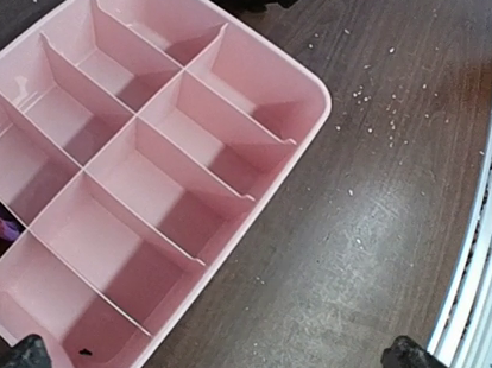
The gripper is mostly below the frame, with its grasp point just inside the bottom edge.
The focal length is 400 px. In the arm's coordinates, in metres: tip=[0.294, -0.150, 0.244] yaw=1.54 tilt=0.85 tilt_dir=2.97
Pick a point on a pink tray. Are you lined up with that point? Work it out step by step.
Pink tray: at (140, 122)
Spot straight below the gripper: (171, 337)
Offset right in the picture ≈ -0.034 m
Offset up in the picture ≈ 0.161 m
Picture right, in the arm's axes = (cos(yaw), sin(yaw)) = (cos(1.54), sin(1.54)) = (0.031, 1.000)
Picture up, in the arm's axes = (-sin(yaw), cos(yaw)) = (-1.000, 0.031)
Move = offset right · picture right + offset up · picture up = -0.034 · (0.031, 1.000) + 0.161 · (-1.000, 0.031) = (-0.162, -0.029) m
New position = tip + move = (0.294, -0.150) + (-0.162, -0.029) = (0.132, -0.179) m
Distance to move = √((-0.162)² + (-0.029)²) = 0.165 m
Lined up (within 0.02 m)? 0.165 ≥ 0.02, so no
